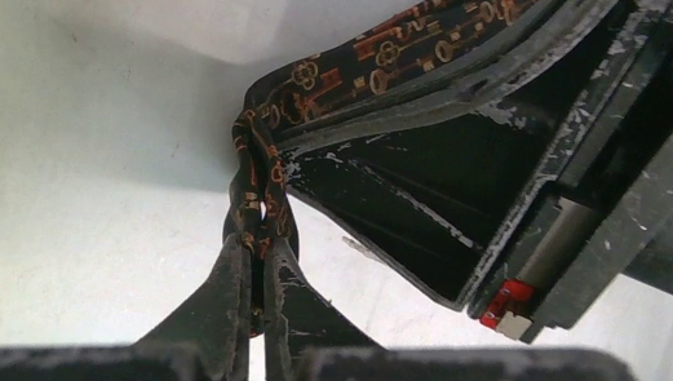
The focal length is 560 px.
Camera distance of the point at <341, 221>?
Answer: I'd estimate 18 centimeters.
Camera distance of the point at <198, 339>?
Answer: I'd estimate 8 centimeters.
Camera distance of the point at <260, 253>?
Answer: I'd estimate 13 centimeters.
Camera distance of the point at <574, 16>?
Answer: I'd estimate 12 centimeters.
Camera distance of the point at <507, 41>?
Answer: I'd estimate 16 centimeters.
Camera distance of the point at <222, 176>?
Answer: I'd estimate 20 centimeters.
